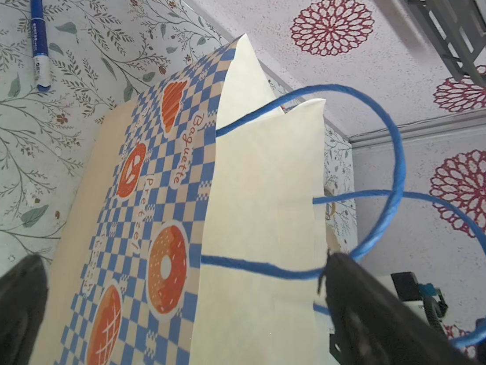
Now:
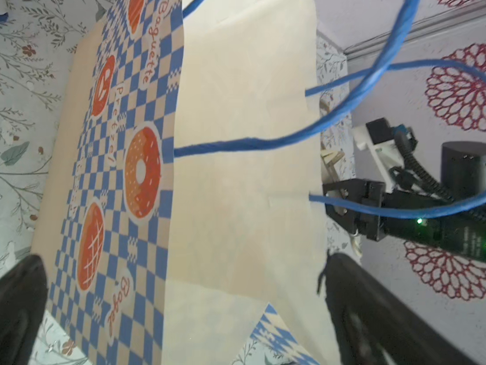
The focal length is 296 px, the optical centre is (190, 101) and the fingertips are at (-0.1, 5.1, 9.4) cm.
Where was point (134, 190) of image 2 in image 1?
[158, 284]
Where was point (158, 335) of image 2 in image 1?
out of view
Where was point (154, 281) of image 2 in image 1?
out of view
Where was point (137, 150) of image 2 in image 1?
[163, 245]
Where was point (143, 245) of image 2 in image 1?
[163, 342]
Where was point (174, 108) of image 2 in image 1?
[204, 217]
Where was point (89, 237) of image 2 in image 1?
[104, 321]
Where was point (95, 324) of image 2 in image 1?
out of view
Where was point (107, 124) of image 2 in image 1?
[133, 210]
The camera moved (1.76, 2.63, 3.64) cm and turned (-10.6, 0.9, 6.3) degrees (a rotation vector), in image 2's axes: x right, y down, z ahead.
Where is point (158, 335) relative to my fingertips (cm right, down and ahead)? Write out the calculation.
Match in image 1: out of view, so can't triangulate
Depth by eye ≈ 12.9 cm
Right of the camera ≈ -1.3 cm
Down from the camera ≈ 9.6 cm
From the fingertips = (right, down, depth) − fingertips = (-1.3, 9.6, 12.9) − (-0.1, 5.1, 9.4) = (-1.2, 4.5, 3.5) cm
Between the fingers? no
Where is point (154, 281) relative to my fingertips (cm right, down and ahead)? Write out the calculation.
Match in image 1: out of view, so can't triangulate
Depth by eye ≈ 13.9 cm
Right of the camera ≈ -1.7 cm
Down from the camera ≈ 7.9 cm
From the fingertips = (right, down, depth) − fingertips = (-1.7, 7.9, 13.9) − (-0.1, 5.1, 9.4) = (-1.6, 2.8, 4.5) cm
Between the fingers? no
